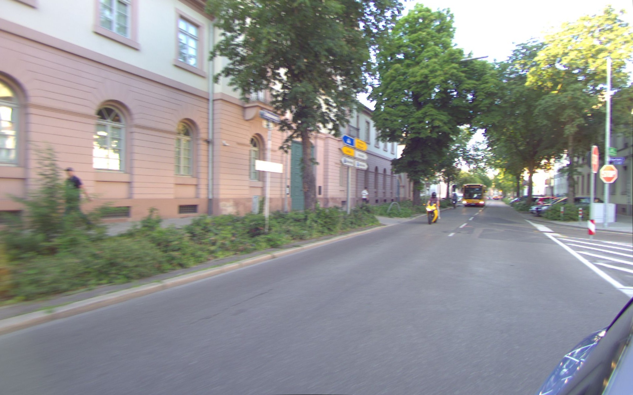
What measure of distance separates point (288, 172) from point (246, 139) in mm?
4716

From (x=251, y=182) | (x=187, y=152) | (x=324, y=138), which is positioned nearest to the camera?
(x=187, y=152)

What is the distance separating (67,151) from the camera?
10.1 metres

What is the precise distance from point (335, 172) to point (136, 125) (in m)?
15.7

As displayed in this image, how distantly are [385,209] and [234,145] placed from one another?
11541mm

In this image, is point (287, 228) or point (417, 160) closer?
point (287, 228)

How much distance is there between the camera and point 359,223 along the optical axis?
1486cm

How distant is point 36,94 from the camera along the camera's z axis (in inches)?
371

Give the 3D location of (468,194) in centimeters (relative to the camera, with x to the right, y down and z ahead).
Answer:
(2112, 13, 4424)

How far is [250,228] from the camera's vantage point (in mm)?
9192

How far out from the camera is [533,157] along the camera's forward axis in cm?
3018

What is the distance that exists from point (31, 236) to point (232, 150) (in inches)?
377

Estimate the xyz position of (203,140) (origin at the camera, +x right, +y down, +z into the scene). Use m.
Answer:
(-4.91, -2.32, 14.77)

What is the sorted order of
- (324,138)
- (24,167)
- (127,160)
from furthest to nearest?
(324,138), (127,160), (24,167)

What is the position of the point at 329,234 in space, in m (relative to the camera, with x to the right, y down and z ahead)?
(0.61, 1.37, 11.39)

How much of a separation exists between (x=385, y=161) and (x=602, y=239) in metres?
27.8

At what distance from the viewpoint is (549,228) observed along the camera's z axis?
15377mm

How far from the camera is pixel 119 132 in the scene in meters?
12.0

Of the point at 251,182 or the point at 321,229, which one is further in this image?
the point at 251,182

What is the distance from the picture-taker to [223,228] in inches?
333

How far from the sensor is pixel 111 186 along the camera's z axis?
37.9 ft

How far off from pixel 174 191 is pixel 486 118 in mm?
20373

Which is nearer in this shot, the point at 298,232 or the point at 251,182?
the point at 298,232
